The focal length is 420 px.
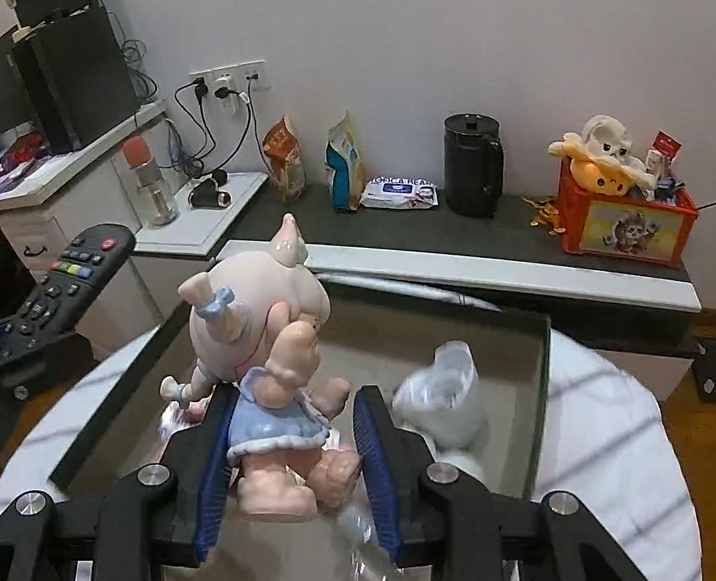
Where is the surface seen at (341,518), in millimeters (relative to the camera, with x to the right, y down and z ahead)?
(-6, 131, 215)

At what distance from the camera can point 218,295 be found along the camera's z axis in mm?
97

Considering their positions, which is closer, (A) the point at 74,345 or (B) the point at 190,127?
(A) the point at 74,345

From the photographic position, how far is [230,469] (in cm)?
9.3

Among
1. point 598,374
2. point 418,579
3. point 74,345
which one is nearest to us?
point 74,345

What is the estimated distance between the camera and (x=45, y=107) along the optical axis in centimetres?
78.9

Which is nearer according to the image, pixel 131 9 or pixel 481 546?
pixel 481 546

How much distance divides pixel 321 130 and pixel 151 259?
0.589 meters

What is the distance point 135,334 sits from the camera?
1.118 m

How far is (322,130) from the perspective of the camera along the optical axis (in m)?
1.086

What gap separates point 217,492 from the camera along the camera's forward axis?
7.8 cm

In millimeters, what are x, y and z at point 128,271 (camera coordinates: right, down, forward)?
(-652, -57, 1065)

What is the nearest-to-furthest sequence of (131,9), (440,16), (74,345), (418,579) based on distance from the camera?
(74,345)
(418,579)
(440,16)
(131,9)

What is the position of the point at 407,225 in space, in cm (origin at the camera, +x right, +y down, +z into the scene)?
(12.1, -15.7, 100.0)

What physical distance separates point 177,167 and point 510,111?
1.008 m

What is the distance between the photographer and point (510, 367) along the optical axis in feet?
0.980

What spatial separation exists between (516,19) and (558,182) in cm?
43.8

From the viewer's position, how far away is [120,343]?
1.117 meters

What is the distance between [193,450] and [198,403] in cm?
3.9

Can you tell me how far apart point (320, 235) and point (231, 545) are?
2.748ft

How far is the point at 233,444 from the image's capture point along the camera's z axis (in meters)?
0.091

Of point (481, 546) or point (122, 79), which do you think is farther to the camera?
point (122, 79)

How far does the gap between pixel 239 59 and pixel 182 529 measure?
46.49 inches
